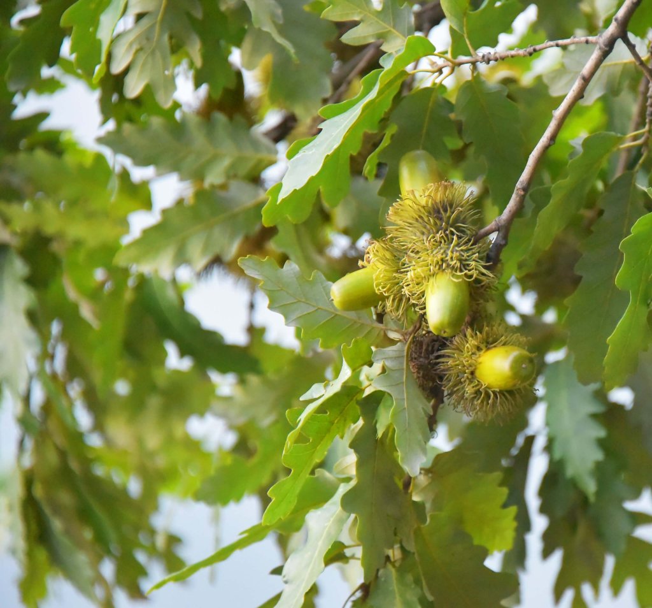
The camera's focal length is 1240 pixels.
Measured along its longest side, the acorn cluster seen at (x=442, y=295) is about 8.8 cm.
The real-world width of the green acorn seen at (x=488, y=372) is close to 3.2 cm.
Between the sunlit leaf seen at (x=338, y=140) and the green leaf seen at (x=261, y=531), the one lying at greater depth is the green leaf.
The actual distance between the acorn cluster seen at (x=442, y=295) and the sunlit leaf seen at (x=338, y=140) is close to 5.8 cm.
